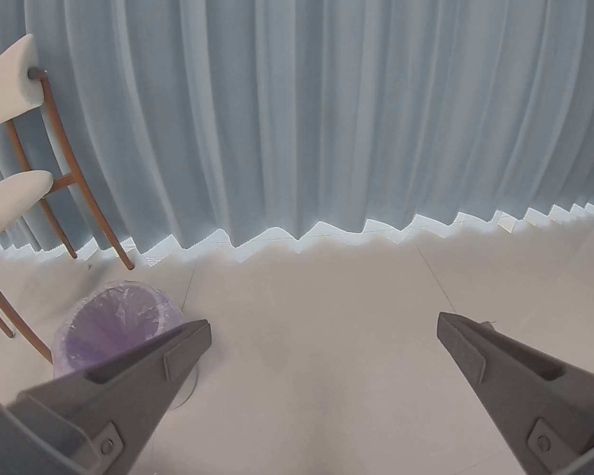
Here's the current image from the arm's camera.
The surface at (224, 384) is it farther from camera than the surface at (427, 149)?
No
Camera-to-surface at (531, 141) range? Use centimetres.
56 cm
I'd like the distance from the camera to the surface at (374, 216). Use centimetres.
83 cm
Give me the direct distance from the surface at (365, 195) to the surface at (224, 384). Use centimetres.
66 cm
How far is the surface at (407, 121) from me, looking through this camera? Use centimetres.
58 cm
Could you work out the distance between the surface at (530, 188) and the surface at (531, 141)? Use centimetres.
21 cm
please estimate depth for the surface at (365, 195)
Use centimetres.
76 cm
Find the depth of the surface at (530, 188). Use centimetres.
68 cm
